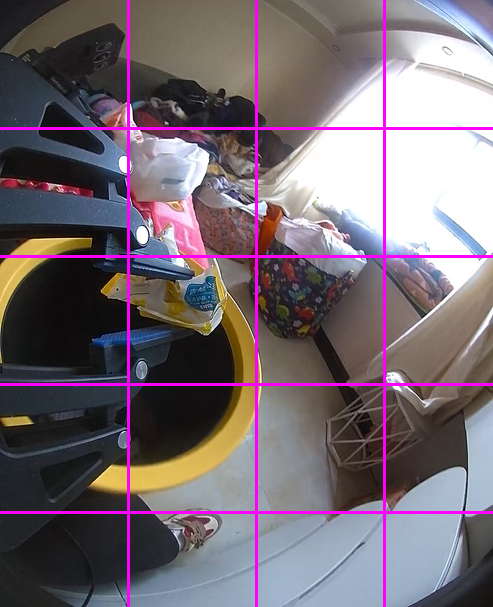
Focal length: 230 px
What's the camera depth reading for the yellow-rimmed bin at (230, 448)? 0.148 m
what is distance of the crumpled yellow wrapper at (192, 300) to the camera 0.115 m
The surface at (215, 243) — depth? 1.528 m
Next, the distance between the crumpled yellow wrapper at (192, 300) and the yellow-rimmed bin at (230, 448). 0.115 m
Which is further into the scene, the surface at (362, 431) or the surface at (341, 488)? the surface at (362, 431)
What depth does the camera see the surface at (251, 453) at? 0.682 m
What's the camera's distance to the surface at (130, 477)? 0.097 m
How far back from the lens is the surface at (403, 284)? 1.061 m
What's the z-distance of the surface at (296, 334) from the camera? 1.297 m
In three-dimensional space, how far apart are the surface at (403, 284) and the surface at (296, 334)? 0.686 m
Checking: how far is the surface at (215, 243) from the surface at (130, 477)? 1.519 m
